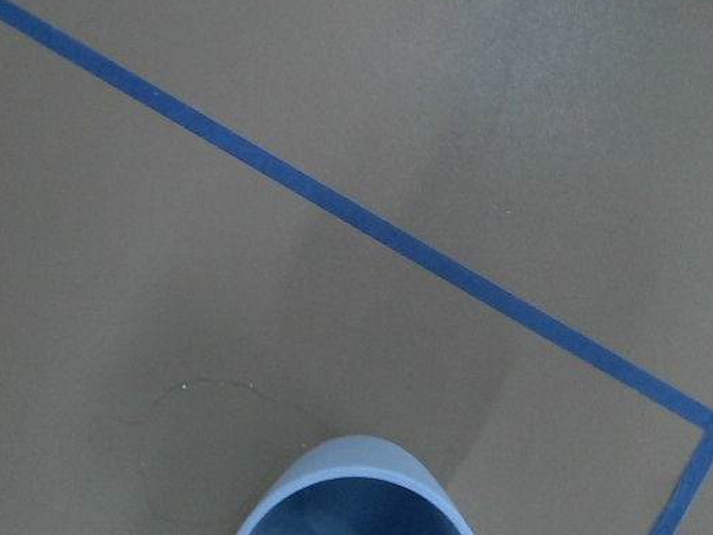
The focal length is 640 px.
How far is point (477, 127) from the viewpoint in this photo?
299 mm

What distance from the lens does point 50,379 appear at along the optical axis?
29.5cm

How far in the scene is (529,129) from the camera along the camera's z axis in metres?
0.30

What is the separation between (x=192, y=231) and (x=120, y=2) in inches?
4.50

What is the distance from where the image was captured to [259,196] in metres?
0.30

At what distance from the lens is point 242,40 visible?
0.30 metres

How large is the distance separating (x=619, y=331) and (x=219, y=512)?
0.663ft

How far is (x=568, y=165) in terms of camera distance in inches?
11.71

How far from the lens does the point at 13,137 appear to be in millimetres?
300

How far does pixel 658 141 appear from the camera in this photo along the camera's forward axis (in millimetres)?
298

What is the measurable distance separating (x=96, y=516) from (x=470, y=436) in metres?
0.17

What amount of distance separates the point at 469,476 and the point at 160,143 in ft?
0.69

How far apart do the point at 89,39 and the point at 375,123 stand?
0.460 ft

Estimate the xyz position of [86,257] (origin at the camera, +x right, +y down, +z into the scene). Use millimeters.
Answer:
(-125, -4, 297)

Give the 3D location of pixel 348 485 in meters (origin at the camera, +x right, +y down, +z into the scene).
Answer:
(-0.003, 0.098, 0.285)

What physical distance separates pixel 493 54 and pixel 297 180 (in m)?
0.11

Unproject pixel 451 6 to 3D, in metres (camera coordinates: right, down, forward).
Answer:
(0.045, -0.124, 0.301)

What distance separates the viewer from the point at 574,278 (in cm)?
29.5
